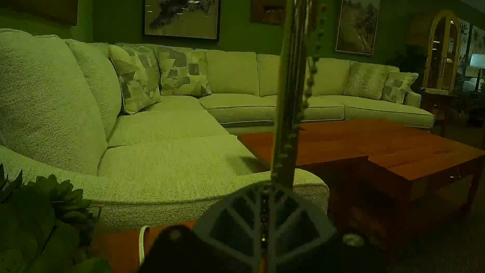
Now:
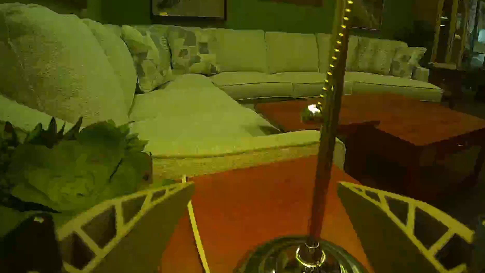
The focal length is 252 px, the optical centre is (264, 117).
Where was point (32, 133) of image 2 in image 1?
out of view
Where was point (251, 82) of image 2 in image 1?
[240, 105]
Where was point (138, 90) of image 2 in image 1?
[122, 112]
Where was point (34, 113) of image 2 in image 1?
out of view
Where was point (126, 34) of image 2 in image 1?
[113, 54]
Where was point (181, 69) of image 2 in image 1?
[169, 90]
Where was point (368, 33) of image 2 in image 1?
[360, 57]
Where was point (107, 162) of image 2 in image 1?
[37, 233]
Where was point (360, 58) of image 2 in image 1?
[352, 82]
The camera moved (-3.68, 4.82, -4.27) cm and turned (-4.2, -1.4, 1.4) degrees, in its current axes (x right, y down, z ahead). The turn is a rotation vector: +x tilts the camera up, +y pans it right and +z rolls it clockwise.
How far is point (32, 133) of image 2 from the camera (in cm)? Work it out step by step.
Same point in image 1: out of view, so can't triangulate
Estimated depth: about 24.8 cm
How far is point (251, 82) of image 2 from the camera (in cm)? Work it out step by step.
Same point in image 1: (240, 105)
Lens distortion: small
With the camera's turn undone = (240, 105) rotated by (4.2, 1.4, -1.4) degrees = (246, 87)
Shift in x = 246 - 251 = -5 px, too small to triangulate
Estimated depth: about 210.2 cm
